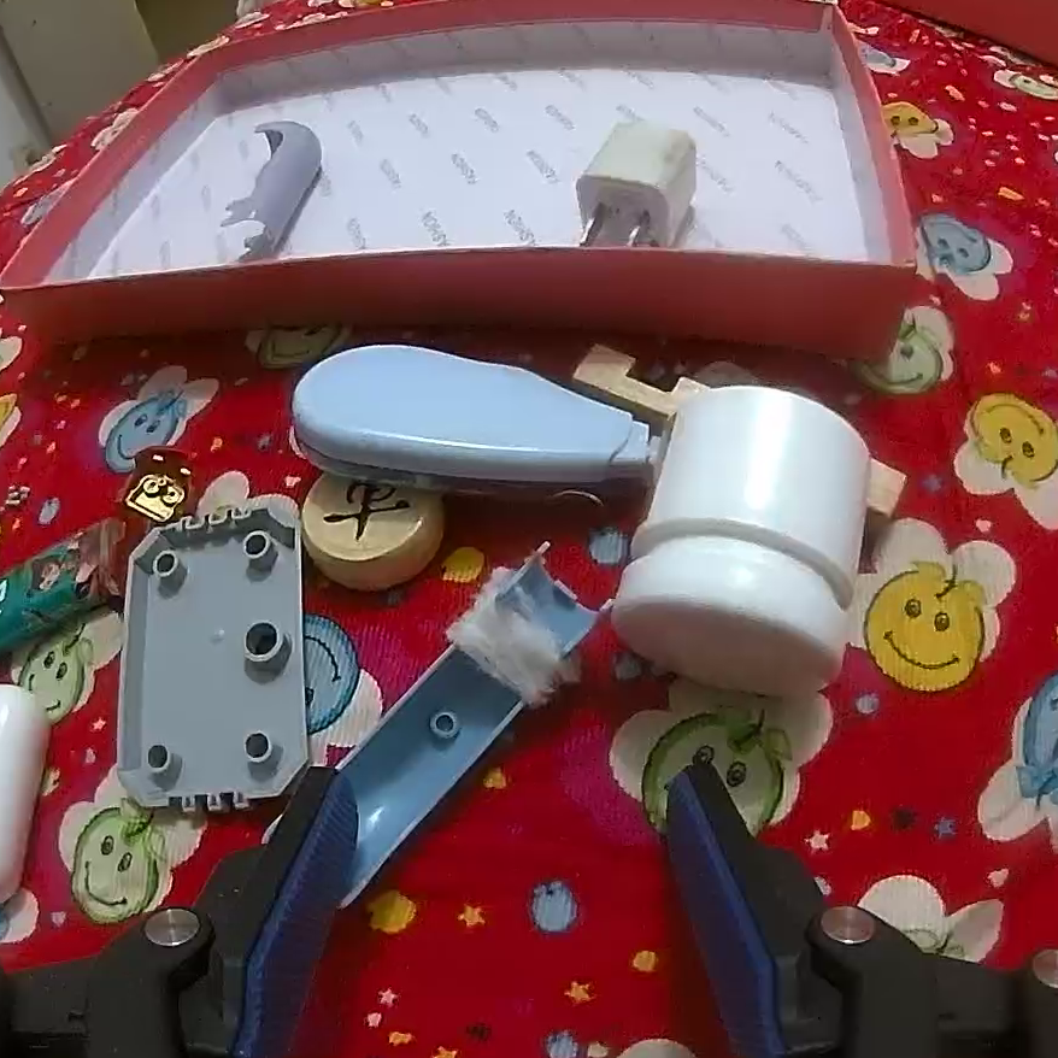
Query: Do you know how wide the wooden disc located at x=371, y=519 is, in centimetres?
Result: My estimate is 3.0 centimetres.
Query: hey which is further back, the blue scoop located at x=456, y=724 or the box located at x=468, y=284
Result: It's the box.
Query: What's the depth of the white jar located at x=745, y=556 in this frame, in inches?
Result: Estimated at 4.3 inches.
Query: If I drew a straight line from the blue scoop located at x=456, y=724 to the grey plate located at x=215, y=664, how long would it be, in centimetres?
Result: Somewhere around 5.8 centimetres.
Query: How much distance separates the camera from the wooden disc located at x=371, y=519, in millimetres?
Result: It's roughly 153 millimetres from the lens.
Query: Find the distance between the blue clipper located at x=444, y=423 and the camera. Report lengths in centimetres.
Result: It's roughly 14.8 centimetres from the lens.
